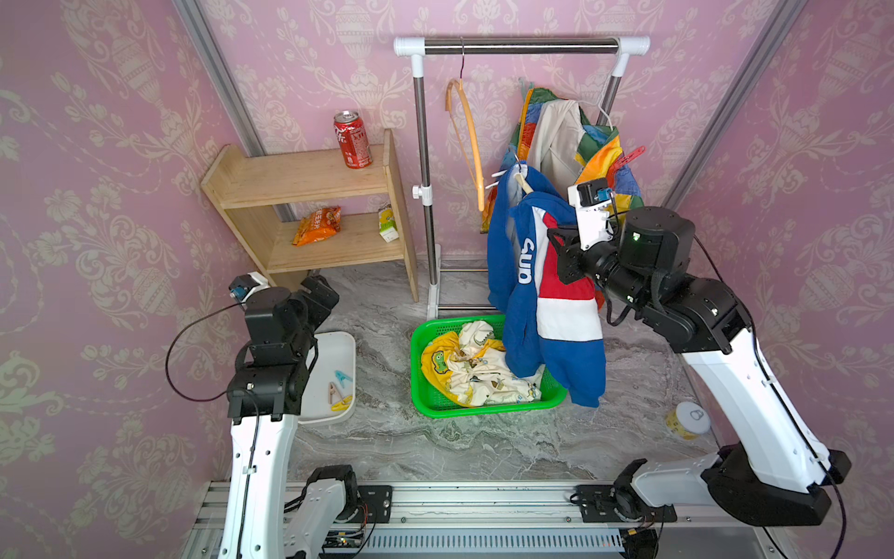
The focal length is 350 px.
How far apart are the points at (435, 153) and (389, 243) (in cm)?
28.0
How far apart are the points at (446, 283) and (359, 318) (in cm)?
30.3
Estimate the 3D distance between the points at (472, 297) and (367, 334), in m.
0.350
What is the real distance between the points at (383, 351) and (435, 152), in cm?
57.9
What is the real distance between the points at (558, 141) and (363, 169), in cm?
45.4
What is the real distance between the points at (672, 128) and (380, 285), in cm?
94.6
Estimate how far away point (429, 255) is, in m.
0.984
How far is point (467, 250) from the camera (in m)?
1.244
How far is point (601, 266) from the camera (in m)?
0.469
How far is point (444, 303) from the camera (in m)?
1.106
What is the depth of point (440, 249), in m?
1.208
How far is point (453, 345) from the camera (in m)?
0.933
